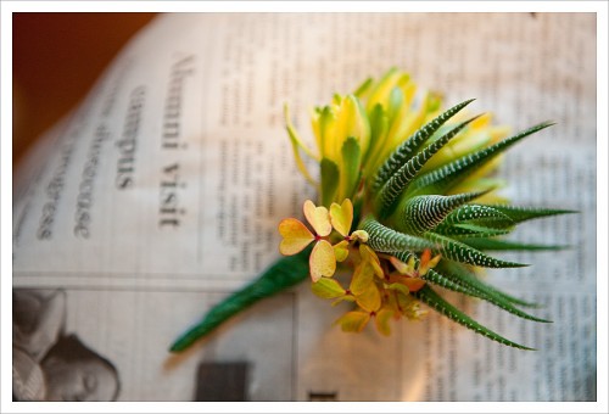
Give your best guess for how wide the succulent plant is. Use mm. No need to be exact. Reply in plain English.
Answer:
Width-wise, the succulent plant comes in at 88 mm.
Give an estimate of the overall length of the small flower cluster. Use mm. No need to be exact. Reply in plain English.
Answer:
A ruler laid along the small flower cluster would read about 47 mm.
What's the span of the succulent plant along its longest direction? Use mm. No need to be exact. Reply in plain English.
Answer:
The real-world length of the succulent plant comes to approximately 128 mm.
